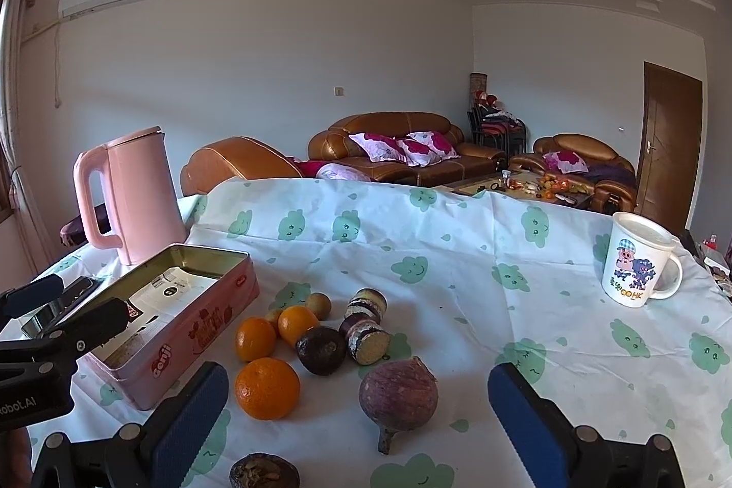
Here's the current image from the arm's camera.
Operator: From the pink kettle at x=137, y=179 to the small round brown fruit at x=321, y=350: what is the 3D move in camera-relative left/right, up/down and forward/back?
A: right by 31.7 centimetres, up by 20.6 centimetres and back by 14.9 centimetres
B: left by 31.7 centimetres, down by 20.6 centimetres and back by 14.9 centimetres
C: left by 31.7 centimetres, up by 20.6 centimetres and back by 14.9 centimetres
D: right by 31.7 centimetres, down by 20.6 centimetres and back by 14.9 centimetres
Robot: D
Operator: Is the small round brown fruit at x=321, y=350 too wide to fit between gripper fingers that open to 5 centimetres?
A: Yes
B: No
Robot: B
